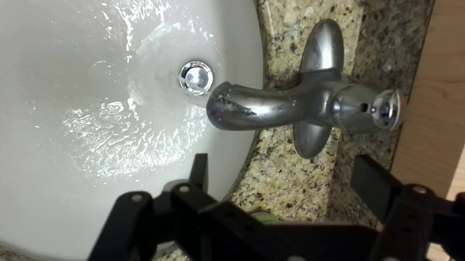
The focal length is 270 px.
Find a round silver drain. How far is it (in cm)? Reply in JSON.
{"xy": [196, 75], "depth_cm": 41.7}
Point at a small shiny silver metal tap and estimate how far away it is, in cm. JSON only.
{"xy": [330, 102], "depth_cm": 24.8}
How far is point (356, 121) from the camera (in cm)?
22.4
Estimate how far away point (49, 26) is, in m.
0.316
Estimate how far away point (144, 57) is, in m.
0.380
